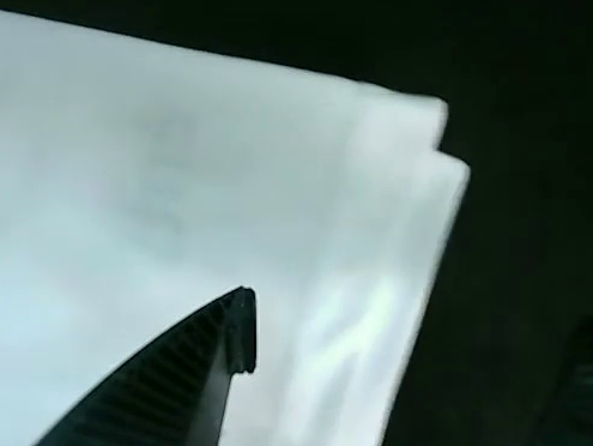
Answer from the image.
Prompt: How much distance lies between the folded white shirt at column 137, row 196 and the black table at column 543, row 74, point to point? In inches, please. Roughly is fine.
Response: 5 in

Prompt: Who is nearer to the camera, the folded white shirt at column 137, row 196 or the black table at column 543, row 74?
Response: the black table

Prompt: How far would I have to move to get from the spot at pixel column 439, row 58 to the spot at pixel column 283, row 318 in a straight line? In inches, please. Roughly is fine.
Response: 4 in

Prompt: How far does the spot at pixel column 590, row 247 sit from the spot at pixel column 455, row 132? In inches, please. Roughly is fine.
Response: 2 in

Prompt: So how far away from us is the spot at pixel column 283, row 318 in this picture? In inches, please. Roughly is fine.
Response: 7 in

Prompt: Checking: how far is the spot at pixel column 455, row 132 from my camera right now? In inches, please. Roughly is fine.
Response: 6 in

